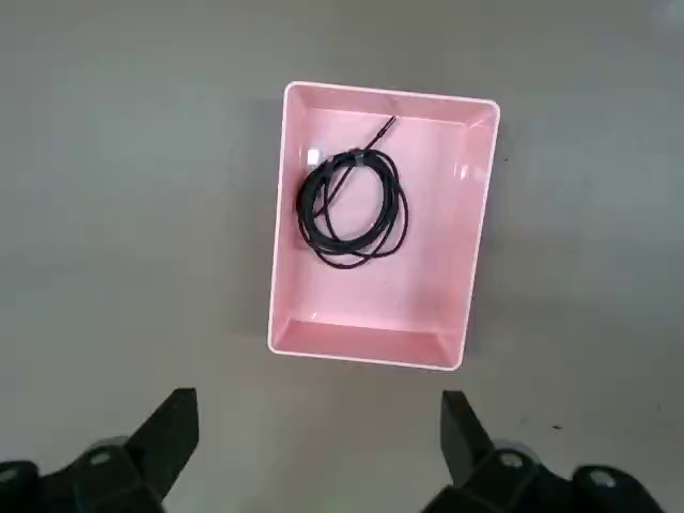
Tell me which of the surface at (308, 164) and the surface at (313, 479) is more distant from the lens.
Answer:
surface at (313, 479)
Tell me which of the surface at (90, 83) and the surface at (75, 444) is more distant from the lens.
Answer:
surface at (75, 444)
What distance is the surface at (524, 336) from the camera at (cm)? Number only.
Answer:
60.9
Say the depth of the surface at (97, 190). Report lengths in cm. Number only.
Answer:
58.2
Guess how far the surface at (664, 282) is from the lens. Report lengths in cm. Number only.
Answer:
59.1
